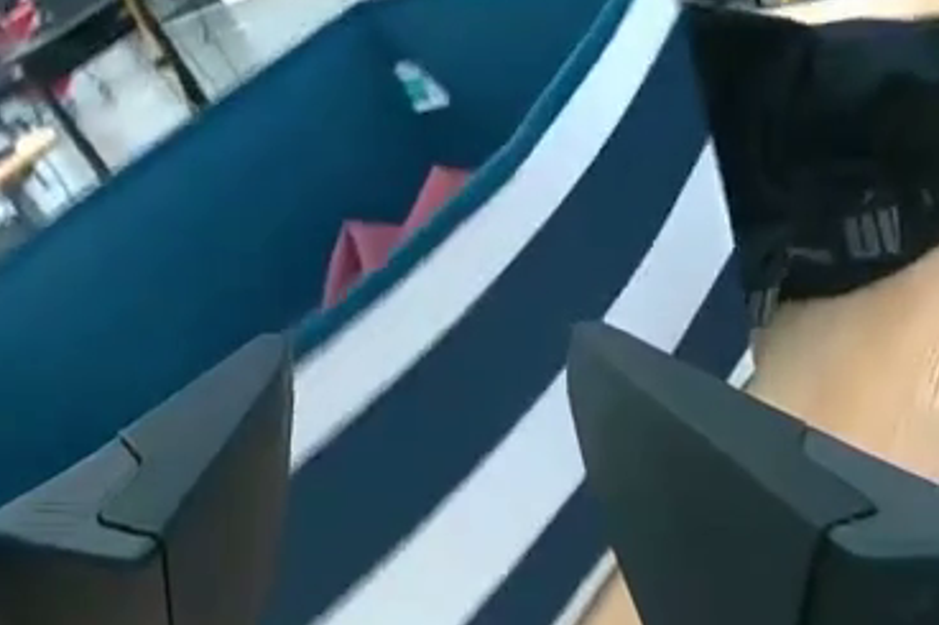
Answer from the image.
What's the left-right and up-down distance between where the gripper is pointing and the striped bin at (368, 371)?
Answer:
0.5 cm left, 7.2 cm down
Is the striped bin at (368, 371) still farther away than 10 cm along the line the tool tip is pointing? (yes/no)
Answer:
yes
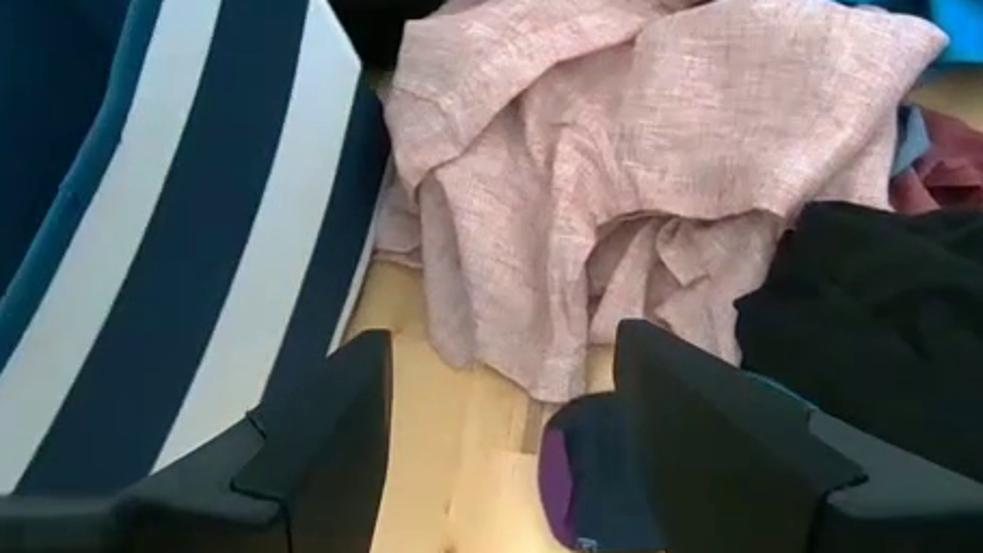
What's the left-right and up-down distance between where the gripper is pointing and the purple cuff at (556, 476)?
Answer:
4.7 cm right, 18.1 cm down
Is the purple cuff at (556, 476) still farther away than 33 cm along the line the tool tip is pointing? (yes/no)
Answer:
no
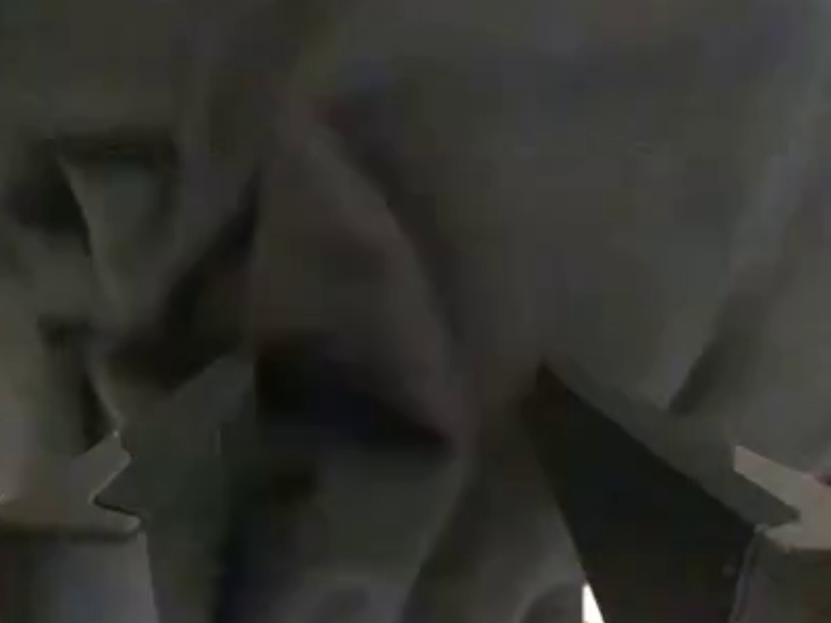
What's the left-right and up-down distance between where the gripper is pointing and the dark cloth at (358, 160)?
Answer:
0.7 cm left, 3.1 cm up
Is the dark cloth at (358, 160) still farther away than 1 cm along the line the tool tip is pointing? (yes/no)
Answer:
yes
